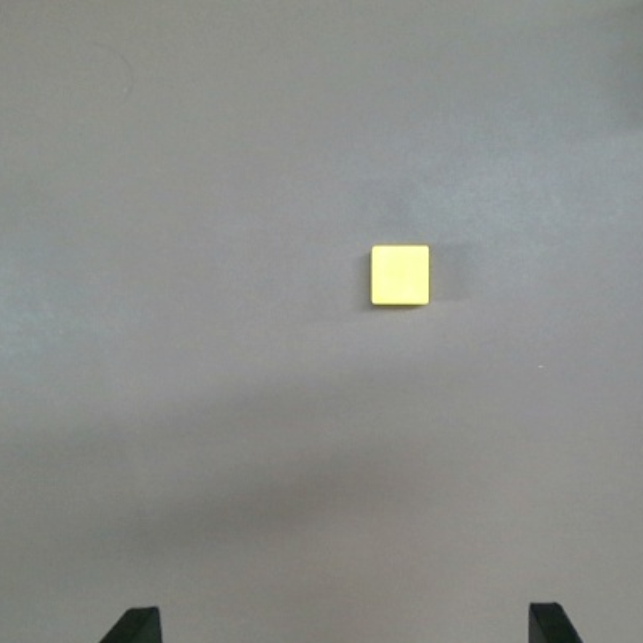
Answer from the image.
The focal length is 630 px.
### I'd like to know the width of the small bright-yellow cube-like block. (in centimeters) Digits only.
4.9

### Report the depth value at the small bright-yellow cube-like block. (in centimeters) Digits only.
54.8

